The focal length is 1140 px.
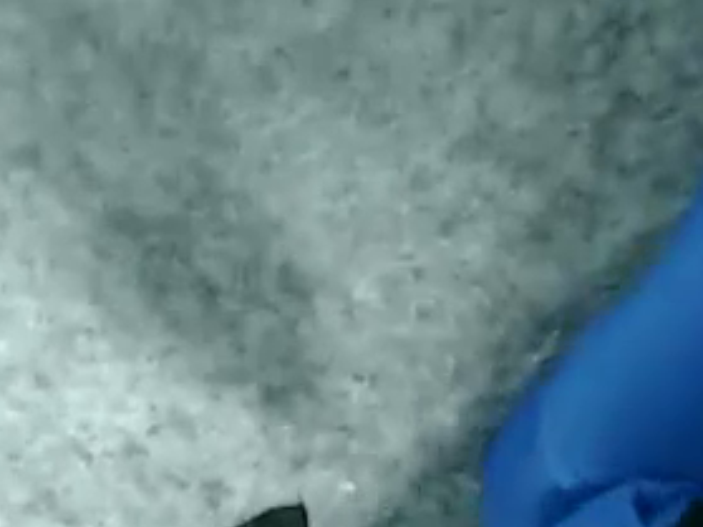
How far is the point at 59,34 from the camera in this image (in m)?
0.118

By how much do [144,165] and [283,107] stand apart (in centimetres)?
1.6

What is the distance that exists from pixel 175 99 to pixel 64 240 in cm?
2.0

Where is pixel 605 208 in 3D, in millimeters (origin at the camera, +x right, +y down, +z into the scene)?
(28, -6, 127)

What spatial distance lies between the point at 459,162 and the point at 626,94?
0.062 ft

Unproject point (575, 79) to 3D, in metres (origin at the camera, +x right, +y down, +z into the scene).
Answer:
(0.024, -0.019, 0.121)

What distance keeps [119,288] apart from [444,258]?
0.121ft

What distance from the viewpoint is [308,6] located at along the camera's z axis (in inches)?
4.63

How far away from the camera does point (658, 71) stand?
12.1cm

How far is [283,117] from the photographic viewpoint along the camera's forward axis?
0.122 m

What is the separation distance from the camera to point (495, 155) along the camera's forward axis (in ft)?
0.407

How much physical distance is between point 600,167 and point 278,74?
1.43 inches

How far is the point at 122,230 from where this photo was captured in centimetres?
12.6

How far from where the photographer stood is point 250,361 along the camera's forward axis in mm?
133

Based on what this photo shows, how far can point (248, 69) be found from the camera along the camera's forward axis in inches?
4.72

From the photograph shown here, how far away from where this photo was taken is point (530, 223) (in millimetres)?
127

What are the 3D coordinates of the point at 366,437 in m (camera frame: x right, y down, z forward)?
(0.002, 0.021, 0.137)

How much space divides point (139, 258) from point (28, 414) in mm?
24
